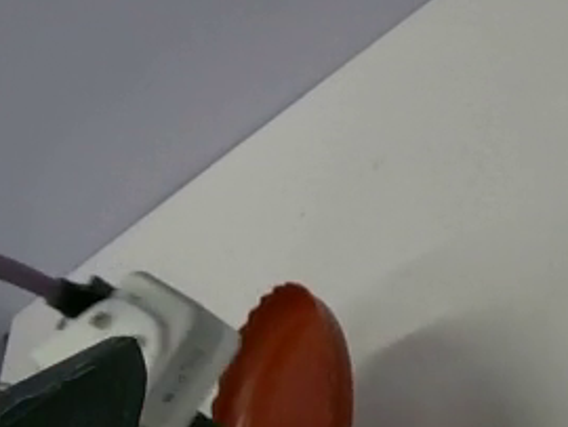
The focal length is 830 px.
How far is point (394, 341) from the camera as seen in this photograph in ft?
1.813

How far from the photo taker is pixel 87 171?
873mm

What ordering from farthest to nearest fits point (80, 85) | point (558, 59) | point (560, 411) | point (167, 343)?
point (80, 85) → point (558, 59) → point (560, 411) → point (167, 343)

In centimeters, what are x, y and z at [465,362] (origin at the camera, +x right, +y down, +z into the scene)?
(11.2, 9.2, 49.7)

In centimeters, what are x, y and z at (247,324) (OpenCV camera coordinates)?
(-2.2, 7.0, 52.1)

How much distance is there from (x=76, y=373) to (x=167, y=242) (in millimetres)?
731

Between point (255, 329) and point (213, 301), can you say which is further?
point (213, 301)

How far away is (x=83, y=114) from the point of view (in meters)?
0.818

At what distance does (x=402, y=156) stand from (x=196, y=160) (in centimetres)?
28.4

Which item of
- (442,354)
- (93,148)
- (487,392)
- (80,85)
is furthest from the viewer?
(93,148)

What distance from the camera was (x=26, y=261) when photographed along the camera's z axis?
97.8 cm

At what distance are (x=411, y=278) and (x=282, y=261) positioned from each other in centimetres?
15.1

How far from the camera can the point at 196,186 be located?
2.838 ft

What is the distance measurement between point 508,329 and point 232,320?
0.282m

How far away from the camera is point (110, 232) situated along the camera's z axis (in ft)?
3.092

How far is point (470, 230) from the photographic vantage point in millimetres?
548

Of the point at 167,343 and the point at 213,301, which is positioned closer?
the point at 167,343

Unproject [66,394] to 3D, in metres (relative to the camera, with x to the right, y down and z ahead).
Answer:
(-0.031, 0.026, 0.121)

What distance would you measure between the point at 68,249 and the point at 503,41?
55.8 cm

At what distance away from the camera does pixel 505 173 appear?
0.549 m

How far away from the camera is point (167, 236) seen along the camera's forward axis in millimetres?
861

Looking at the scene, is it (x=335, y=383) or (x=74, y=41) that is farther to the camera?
(x=74, y=41)

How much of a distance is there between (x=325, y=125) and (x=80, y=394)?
2.059ft
